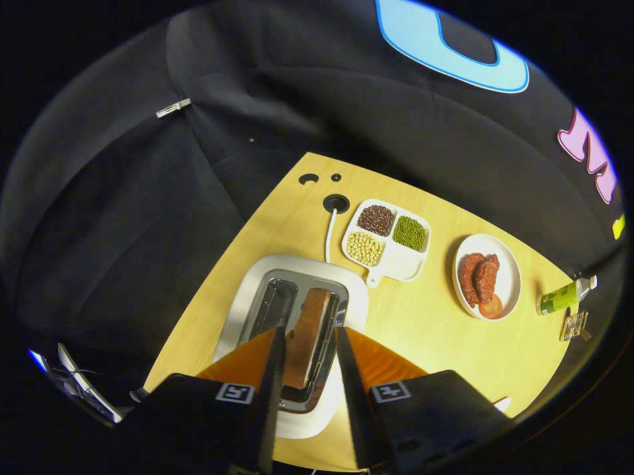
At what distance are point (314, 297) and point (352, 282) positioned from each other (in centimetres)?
3.9

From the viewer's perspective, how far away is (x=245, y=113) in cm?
51.0

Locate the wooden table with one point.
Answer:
(446,342)

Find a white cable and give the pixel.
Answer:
[330,229]

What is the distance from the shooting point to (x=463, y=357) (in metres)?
0.271

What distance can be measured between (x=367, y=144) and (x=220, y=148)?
480mm

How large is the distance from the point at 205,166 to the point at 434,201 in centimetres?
70.2

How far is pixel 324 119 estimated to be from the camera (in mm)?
469

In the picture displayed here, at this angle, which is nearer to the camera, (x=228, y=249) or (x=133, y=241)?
(x=228, y=249)

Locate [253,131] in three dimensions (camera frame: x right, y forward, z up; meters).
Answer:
(-0.198, 0.594, 0.390)

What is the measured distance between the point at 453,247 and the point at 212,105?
2.485ft

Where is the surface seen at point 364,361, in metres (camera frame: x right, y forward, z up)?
(0.025, 0.092, -0.073)

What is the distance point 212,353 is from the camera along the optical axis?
294mm

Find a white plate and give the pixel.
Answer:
(506, 277)

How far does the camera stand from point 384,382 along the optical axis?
2.78 inches

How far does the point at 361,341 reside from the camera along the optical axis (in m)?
0.116

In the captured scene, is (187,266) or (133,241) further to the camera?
(187,266)

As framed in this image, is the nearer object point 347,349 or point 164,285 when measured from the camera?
point 347,349

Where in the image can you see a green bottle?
(563, 297)

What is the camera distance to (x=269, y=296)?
0.190 m

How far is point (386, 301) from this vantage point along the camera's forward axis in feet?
1.125
